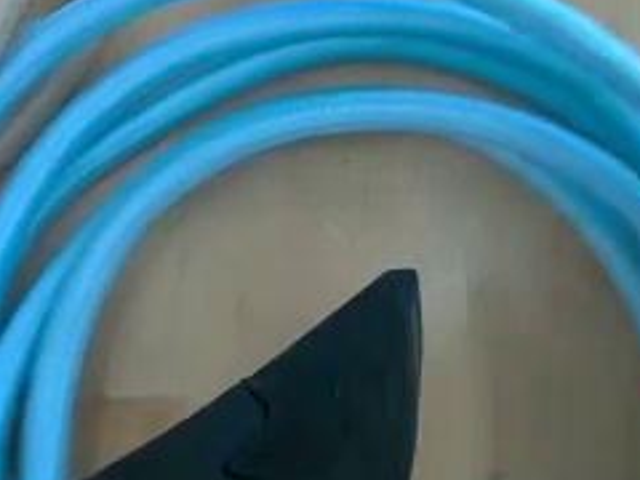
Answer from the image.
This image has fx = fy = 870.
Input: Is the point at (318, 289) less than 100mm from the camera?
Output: No
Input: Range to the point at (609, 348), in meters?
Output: 0.139
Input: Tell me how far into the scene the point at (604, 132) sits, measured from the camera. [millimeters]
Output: 138
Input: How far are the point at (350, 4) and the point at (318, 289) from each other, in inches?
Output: 1.9
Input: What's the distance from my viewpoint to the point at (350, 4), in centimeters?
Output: 15.0
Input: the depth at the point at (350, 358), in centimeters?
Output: 8.1
